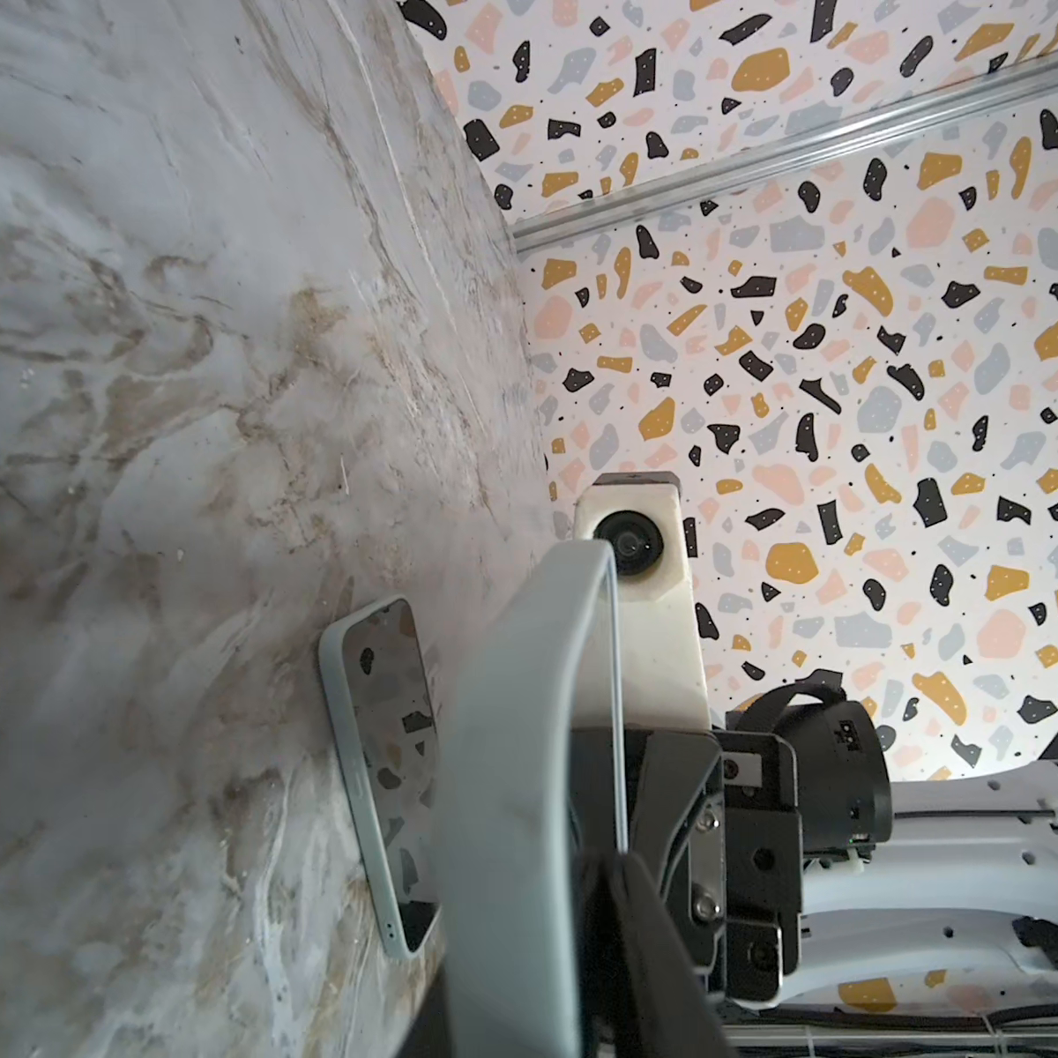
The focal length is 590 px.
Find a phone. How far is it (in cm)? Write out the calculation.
Position in the image: (368, 648)
Opposite edges: (360, 611), (428, 931)
Span in the image = sqrt((428 - 360)**2 + (931 - 611)**2) = 327 px
Physical span ~ 14.8 cm
Depth = focal length * physical span / span in the image = 590 * 14.8 / 327 = 26.7 cm
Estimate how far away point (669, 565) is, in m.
0.17
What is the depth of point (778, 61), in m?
0.66
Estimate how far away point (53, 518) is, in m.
0.15
